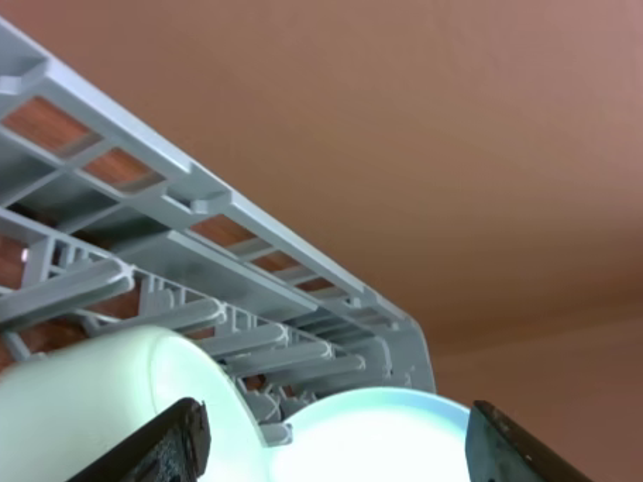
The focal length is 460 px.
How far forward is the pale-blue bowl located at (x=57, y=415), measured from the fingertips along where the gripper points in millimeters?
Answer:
37 mm.
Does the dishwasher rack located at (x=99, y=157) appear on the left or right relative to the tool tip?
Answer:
Left.
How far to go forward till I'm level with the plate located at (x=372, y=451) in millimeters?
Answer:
124 mm.
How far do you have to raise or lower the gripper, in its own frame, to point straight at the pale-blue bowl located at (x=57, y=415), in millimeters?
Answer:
Down by 35 mm.
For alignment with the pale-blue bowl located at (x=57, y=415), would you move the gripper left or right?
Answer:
Left.
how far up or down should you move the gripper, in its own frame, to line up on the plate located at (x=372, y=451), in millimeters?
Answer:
Down by 147 mm.
